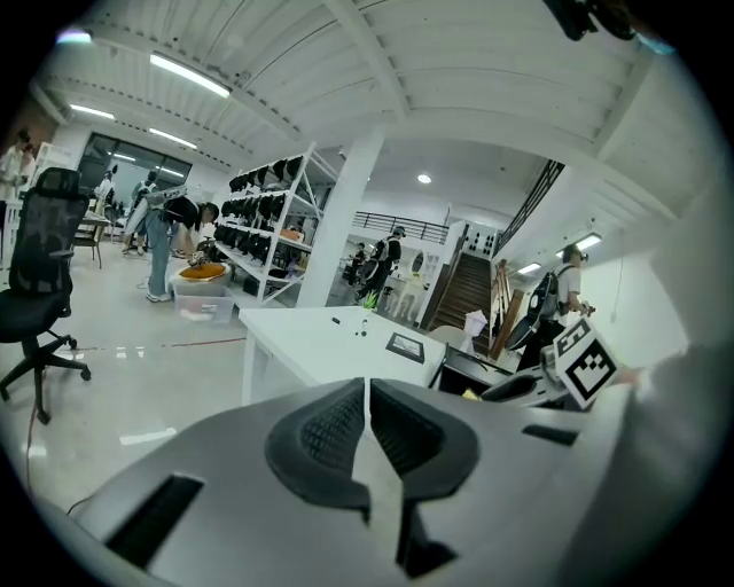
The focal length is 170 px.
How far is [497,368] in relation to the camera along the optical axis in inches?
14.21

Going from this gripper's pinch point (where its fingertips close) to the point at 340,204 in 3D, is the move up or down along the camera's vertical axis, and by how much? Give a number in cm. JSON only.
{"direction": "up", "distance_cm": 101.5}

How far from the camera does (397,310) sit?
342.3 centimetres

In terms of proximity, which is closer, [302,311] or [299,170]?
[302,311]

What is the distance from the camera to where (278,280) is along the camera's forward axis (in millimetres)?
1731

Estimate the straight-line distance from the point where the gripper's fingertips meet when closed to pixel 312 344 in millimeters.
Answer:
292

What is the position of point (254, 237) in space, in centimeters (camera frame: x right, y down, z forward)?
(-115.9, -57.3, 155.2)

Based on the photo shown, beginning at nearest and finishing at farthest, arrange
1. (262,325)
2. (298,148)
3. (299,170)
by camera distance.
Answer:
(262,325), (299,170), (298,148)

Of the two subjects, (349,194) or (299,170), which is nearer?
(299,170)

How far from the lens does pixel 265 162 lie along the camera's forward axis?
127.78 inches

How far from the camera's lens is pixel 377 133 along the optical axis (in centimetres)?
164.8

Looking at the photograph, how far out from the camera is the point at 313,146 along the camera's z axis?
134.1 cm

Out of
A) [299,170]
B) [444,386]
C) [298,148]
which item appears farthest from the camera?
[298,148]

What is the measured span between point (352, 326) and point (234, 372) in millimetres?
1167

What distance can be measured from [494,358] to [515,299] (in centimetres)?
107.7

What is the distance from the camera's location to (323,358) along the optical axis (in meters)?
0.33

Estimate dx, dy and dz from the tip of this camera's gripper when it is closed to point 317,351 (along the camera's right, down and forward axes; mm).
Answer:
(-112, 68, 235)

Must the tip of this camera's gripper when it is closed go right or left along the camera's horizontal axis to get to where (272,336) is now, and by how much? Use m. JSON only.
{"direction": "left", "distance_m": 0.205}

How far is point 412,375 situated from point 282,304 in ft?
7.62

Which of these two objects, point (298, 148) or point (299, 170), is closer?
point (299, 170)

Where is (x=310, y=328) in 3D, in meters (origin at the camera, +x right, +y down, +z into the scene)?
(-0.150, 0.093, 0.442)

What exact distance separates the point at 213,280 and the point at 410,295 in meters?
3.33

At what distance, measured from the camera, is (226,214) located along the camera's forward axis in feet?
7.13

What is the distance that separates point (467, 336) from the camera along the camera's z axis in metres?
0.56

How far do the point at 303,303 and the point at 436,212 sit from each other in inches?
277.79

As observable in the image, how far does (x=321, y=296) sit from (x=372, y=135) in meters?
2.00

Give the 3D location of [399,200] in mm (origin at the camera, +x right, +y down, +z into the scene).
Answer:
(1495, -4287, 7296)
